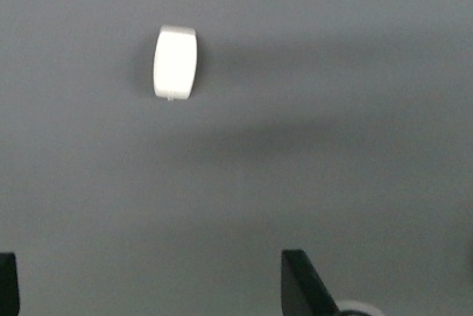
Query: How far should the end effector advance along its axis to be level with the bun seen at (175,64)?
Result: That'd be 0.25 metres.
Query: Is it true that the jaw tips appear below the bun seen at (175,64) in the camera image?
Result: Yes.
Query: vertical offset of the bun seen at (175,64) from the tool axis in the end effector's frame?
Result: You'd move 0.08 metres up.
